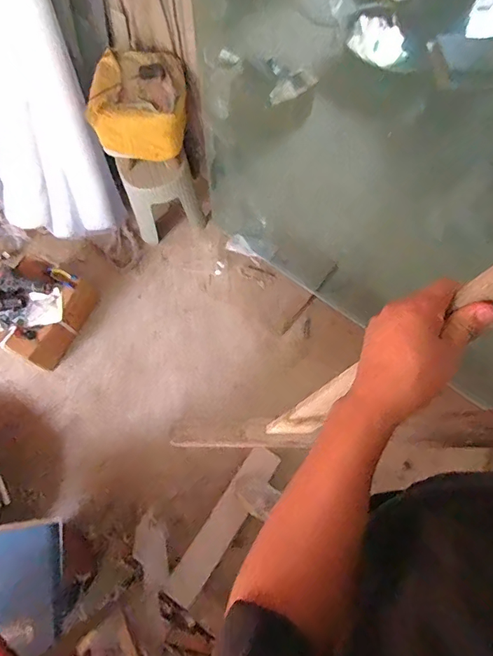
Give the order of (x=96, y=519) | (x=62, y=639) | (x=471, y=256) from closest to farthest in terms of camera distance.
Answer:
(x=62, y=639), (x=96, y=519), (x=471, y=256)

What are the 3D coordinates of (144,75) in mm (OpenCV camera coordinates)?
(-326, -809, 1370)

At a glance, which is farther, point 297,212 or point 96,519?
point 297,212

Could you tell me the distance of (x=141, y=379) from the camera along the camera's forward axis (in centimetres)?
164.1

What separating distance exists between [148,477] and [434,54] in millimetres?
2194

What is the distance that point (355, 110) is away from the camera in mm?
2073

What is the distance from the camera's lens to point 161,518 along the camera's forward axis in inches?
56.91

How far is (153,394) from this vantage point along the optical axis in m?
1.625

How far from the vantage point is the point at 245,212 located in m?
1.827

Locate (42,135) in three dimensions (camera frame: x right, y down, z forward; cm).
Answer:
(-76.0, -71.9, 159.6)

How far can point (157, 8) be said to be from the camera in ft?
4.132

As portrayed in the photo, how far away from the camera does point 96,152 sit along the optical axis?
164.0 cm

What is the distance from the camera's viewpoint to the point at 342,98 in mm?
2078

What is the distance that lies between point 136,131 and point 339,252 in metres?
1.056

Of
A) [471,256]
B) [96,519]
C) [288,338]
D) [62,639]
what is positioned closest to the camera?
[62,639]

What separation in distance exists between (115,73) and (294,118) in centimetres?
91.4

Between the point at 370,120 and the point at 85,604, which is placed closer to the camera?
the point at 85,604

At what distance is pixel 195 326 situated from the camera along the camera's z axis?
5.633 ft

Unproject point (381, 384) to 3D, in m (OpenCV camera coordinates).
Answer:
(0.120, 0.050, 0.381)

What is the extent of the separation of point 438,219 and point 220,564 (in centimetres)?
166.2

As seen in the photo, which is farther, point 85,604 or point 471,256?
point 471,256

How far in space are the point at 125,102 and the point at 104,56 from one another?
17.3 cm

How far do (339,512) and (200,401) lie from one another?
1300 mm
